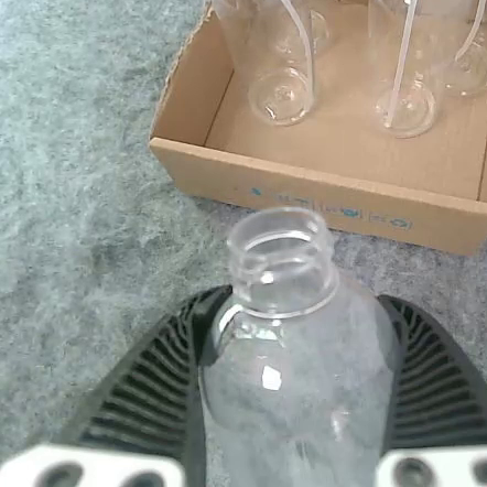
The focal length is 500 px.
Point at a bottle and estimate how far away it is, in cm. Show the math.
Location: (302, 349)
Opposite edges: (204, 347), (397, 347)
Apparent size = 397 - 204 = 193 px
Actual size: about 4.4 cm
Depth = focal length * actual size / apparent size = 500 * 4.4 / 193 = 11.4 cm
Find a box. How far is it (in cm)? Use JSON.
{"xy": [310, 159], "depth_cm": 27.8}
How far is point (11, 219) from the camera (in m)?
0.278
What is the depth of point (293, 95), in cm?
29.3
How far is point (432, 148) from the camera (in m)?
0.276
